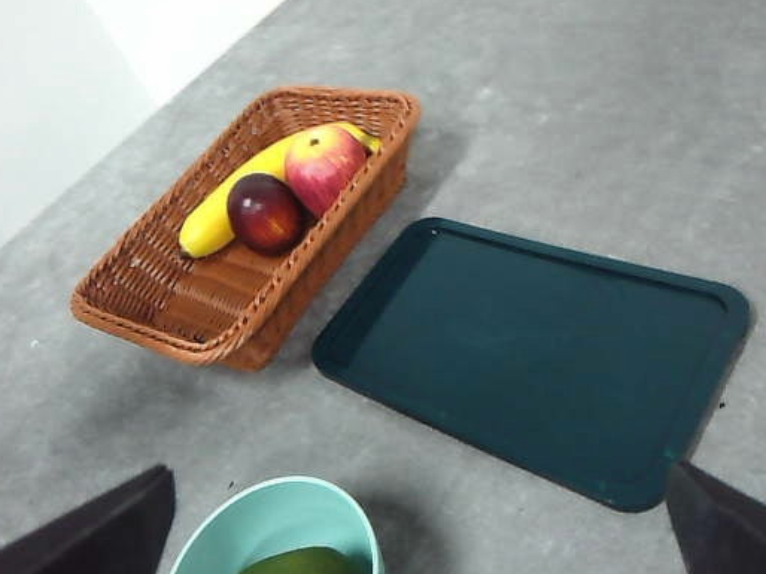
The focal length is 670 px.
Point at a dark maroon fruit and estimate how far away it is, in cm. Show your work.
Pixel: (267, 213)
Endpoints: (233, 230), (294, 199)
Apparent span = sqrt((294 - 233)^2 + (230 - 199)^2) = 68 px
Real span: about 5.6 cm
Distance = focal length * real span / apparent span = 670 * 5.6 / 68 = 55.2 cm
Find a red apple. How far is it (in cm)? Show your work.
Pixel: (322, 166)
Endpoints: (296, 193), (350, 132)
Apparent span = sqrt((350 - 296)^2 + (193 - 132)^2) = 81 px
Real span: about 6.7 cm
Distance = focal length * real span / apparent span = 670 * 6.7 / 81 = 55.4 cm
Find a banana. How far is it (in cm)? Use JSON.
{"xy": [210, 224], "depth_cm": 56.5}
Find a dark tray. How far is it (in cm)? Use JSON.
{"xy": [535, 352], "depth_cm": 43.8}
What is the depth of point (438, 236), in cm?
53.9
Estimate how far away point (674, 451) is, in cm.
36.6
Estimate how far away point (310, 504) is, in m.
0.374
